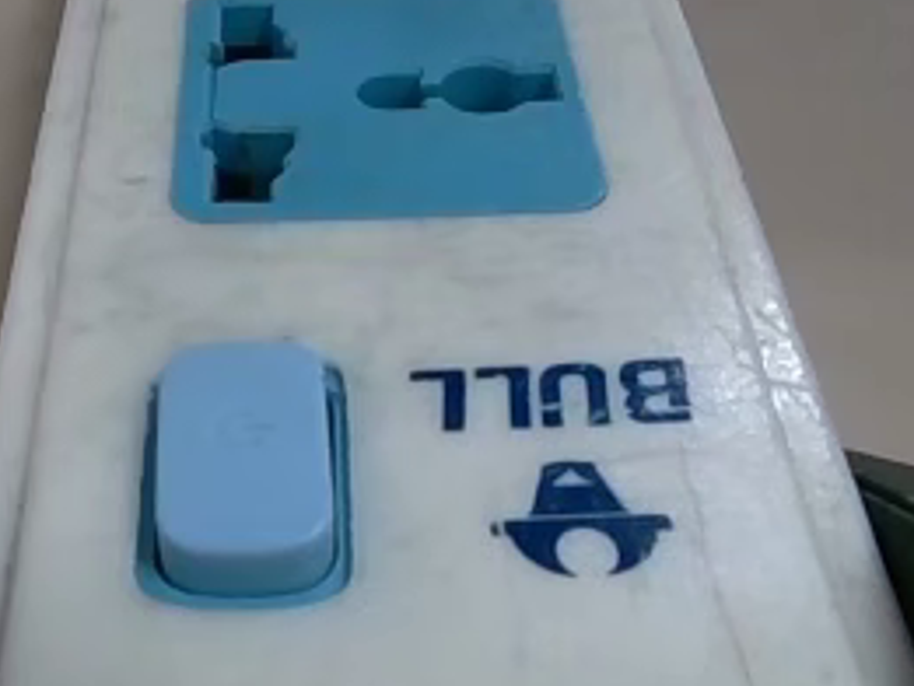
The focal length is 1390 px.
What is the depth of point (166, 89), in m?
0.12
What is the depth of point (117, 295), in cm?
9.9
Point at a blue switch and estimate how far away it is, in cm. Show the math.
Position in the image: (243, 411)
Edge pixels: (152, 470), (334, 470)
Size in the image = 334 - 152 = 182 px
True size ≈ 1.1 cm
Distance = focal length · true size / size in the image = 1390 · 1.1 / 182 = 8.4 cm
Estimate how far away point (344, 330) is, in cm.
9.5
